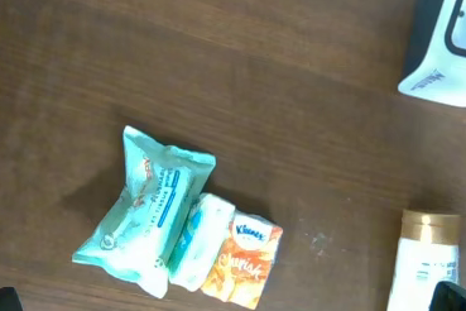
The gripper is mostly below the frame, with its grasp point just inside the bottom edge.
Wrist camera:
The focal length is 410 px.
Q: Work out how far the mint wipes pack @ (129, 248) is from the camera's viewpoint. Reply in plain English.
A: In this image, the depth of the mint wipes pack @ (129, 248) is roughly 32.0 cm.
Q: how much to nudge the hand left or right for the mint wipes pack @ (129, 248)
Reply in plain English.
A: The lateral move that lines the hand up with the mint wipes pack @ (129, 248) is 7.8 cm left.
